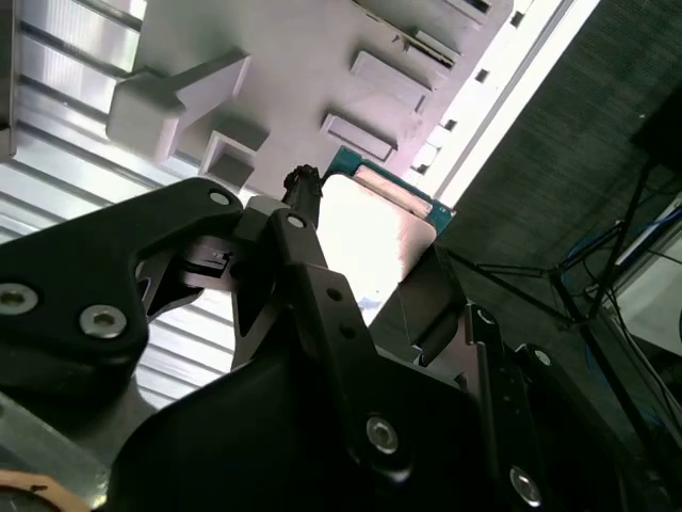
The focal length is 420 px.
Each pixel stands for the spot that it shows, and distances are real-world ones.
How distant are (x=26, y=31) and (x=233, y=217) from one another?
1.076ft

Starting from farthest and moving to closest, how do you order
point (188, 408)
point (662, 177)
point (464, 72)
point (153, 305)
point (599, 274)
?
point (599, 274), point (662, 177), point (464, 72), point (153, 305), point (188, 408)

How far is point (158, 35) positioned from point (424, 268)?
0.880 feet

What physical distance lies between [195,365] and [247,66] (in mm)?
335

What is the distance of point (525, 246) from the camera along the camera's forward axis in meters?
1.308

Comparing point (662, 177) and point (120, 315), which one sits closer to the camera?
point (120, 315)

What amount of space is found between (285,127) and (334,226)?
0.201 metres

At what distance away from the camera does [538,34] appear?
0.281 metres

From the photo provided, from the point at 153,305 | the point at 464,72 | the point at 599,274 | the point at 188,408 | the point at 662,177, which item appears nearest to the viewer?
the point at 188,408

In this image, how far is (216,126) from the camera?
32.7 centimetres

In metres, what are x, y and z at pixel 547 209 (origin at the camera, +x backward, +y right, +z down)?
(-1.238, 0.612, -0.127)

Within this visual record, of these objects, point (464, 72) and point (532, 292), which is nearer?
point (464, 72)

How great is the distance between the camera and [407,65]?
0.292m

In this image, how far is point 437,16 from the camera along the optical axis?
27.5 centimetres

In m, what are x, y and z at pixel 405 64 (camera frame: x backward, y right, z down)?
(-0.291, 0.046, -0.130)

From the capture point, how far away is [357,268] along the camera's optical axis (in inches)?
6.11

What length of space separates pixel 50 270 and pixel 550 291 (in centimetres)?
145.9

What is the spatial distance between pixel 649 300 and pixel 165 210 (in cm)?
147.1

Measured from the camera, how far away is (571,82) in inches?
41.17

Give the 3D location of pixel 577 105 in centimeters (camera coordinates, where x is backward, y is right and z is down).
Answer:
(-107.3, 60.9, -37.8)

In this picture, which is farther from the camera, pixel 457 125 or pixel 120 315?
pixel 457 125

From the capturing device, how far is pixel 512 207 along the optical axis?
1.242m

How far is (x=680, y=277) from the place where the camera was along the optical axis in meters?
1.171
